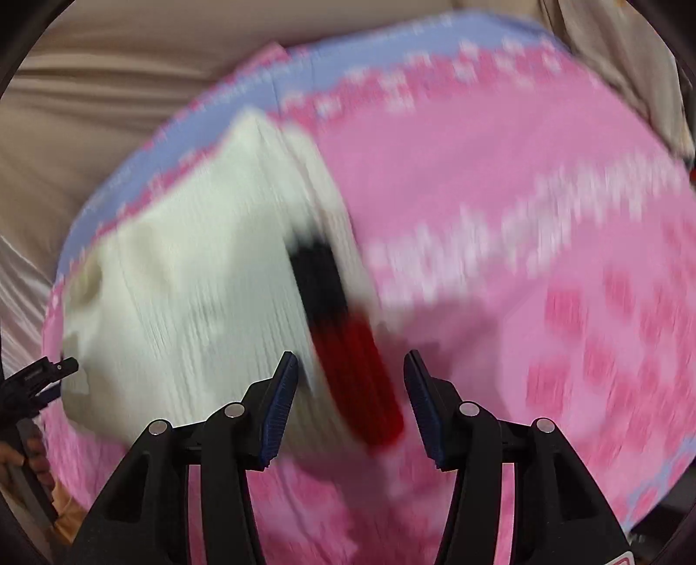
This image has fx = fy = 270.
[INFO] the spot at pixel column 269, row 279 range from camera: 18 cm.
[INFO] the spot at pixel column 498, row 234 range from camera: 16 cm.
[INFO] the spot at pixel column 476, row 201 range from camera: 17 cm.
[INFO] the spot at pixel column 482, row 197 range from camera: 17 cm.
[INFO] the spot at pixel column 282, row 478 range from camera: 14 cm.
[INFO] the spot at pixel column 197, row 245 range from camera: 22 cm.
